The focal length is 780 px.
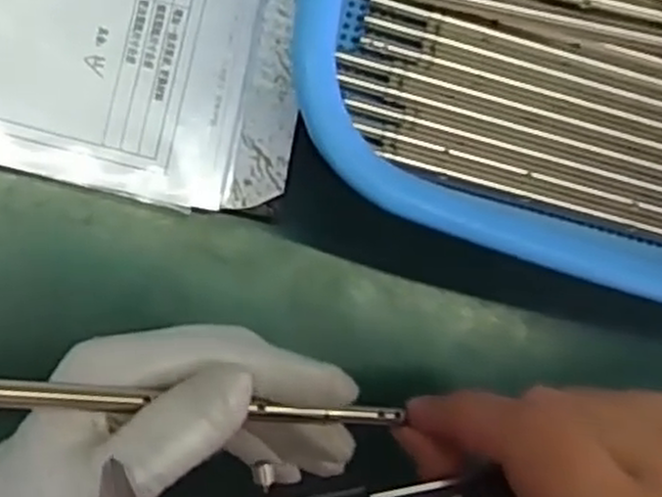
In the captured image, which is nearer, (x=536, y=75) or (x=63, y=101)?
(x=63, y=101)

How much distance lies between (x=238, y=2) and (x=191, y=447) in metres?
0.167

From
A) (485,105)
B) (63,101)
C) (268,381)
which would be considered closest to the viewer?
(268,381)

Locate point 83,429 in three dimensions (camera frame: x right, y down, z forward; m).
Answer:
(-0.074, 0.054, 0.219)

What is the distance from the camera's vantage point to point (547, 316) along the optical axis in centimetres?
33.9

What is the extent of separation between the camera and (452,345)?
331 mm

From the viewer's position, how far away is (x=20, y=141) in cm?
27.0

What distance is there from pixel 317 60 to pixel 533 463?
126mm

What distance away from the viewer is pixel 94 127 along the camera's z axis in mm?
278

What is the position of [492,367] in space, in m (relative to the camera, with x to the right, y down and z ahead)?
(0.063, 0.051, 0.340)

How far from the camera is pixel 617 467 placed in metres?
0.208

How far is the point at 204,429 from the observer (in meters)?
0.210

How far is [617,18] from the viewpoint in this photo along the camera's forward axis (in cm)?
33.8

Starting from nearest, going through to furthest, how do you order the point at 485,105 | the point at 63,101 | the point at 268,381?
the point at 268,381 < the point at 63,101 < the point at 485,105

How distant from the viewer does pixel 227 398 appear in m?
0.210

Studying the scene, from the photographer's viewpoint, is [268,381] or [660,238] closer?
[268,381]

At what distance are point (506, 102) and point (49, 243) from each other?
0.183 meters

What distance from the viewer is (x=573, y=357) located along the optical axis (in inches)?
13.88

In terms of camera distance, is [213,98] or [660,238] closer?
[213,98]

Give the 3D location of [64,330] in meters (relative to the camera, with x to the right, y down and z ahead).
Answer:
(-0.105, 0.032, 0.290)

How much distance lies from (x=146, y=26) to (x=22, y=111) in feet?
0.179

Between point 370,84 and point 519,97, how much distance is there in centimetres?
6.1
